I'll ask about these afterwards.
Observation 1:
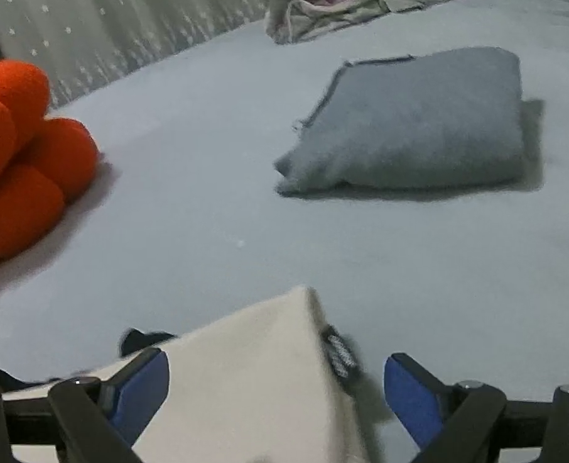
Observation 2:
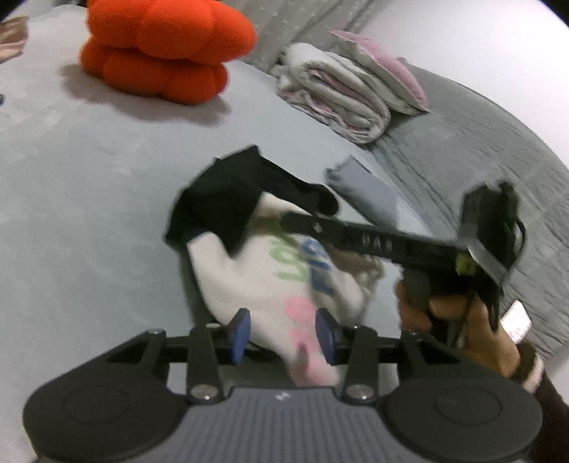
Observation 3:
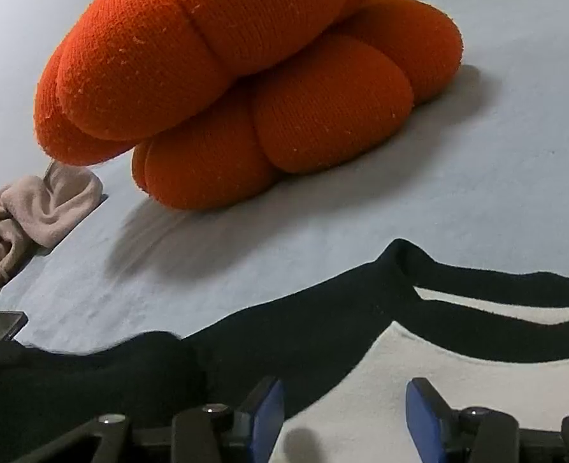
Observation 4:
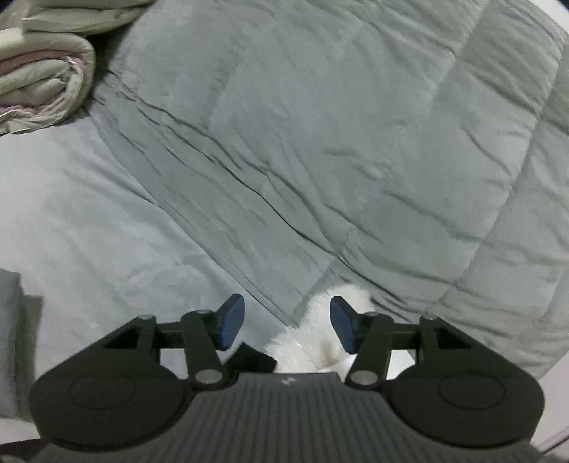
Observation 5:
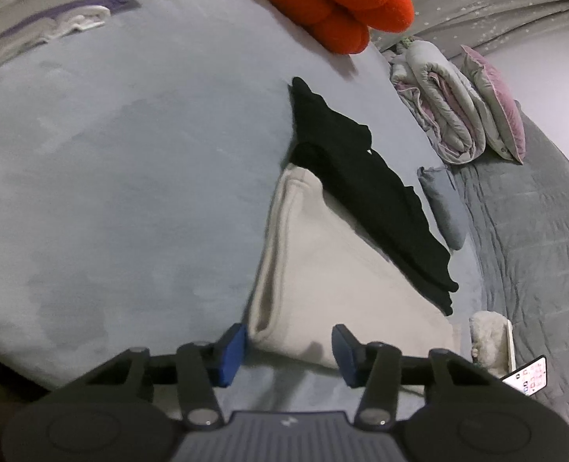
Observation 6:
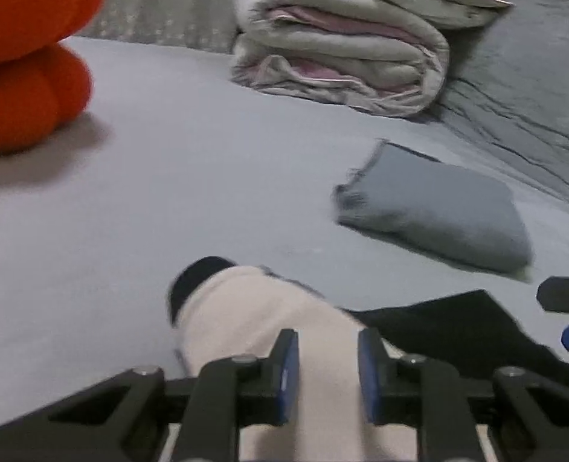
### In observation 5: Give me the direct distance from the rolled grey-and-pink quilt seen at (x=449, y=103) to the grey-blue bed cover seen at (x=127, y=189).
A straight line from the rolled grey-and-pink quilt seen at (x=449, y=103) to the grey-blue bed cover seen at (x=127, y=189) would be 124.9 centimeters long.

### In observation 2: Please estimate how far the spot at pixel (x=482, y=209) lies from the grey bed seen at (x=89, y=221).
A straight line from the spot at pixel (x=482, y=209) to the grey bed seen at (x=89, y=221) would be 31.6 centimeters long.

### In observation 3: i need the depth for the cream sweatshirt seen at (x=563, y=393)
The distance from the camera to the cream sweatshirt seen at (x=563, y=393) is 11.9 centimeters.

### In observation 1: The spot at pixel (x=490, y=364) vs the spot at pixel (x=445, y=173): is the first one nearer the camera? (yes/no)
Yes.

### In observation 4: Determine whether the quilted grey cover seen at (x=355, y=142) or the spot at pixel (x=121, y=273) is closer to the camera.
Of the two, the quilted grey cover seen at (x=355, y=142) and the spot at pixel (x=121, y=273), the one nearest the camera is the spot at pixel (x=121, y=273).

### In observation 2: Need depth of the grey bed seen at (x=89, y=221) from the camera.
The grey bed seen at (x=89, y=221) lies at roughly 19.5 centimeters from the camera.

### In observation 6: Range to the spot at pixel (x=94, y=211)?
The range from the camera to the spot at pixel (x=94, y=211) is 34.7 centimeters.

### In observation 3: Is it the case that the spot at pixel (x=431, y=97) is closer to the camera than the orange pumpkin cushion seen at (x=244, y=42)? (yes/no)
No.

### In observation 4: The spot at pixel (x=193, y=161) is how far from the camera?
The spot at pixel (x=193, y=161) has a depth from the camera of 40.4 centimeters.

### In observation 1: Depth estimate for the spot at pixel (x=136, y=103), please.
The z-distance from the camera to the spot at pixel (x=136, y=103) is 96.4 centimeters.

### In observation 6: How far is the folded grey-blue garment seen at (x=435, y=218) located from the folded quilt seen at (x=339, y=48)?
Straight-line distance, the folded grey-blue garment seen at (x=435, y=218) to the folded quilt seen at (x=339, y=48): 66.2 centimeters.

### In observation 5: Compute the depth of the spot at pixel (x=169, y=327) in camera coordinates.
The spot at pixel (x=169, y=327) is at a depth of 12.0 centimeters.

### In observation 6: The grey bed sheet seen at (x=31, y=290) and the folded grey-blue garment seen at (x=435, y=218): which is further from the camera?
Of the grey bed sheet seen at (x=31, y=290) and the folded grey-blue garment seen at (x=435, y=218), the one sitting further away is the folded grey-blue garment.

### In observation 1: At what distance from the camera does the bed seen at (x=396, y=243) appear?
The camera is separated from the bed seen at (x=396, y=243) by 30.2 centimeters.

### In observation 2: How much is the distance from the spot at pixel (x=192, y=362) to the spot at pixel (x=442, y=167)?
Going straight from the spot at pixel (x=192, y=362) to the spot at pixel (x=442, y=167) covers 113.0 centimeters.

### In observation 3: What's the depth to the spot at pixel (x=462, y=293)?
The distance from the camera to the spot at pixel (x=462, y=293) is 17.5 centimeters.

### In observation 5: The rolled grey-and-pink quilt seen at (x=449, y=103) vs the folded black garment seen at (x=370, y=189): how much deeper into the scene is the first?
The depth gap between the folded black garment seen at (x=370, y=189) and the farther rolled grey-and-pink quilt seen at (x=449, y=103) is 68.5 centimeters.

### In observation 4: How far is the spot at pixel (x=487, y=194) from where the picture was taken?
Along the camera's viewing axis, the spot at pixel (x=487, y=194) is 23.7 centimeters out.

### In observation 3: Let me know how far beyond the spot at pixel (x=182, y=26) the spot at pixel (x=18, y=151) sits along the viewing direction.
The spot at pixel (x=18, y=151) is farther from the camera than the spot at pixel (x=182, y=26) by 137.3 centimeters.

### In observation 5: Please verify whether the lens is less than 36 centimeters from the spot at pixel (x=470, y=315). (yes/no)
No.

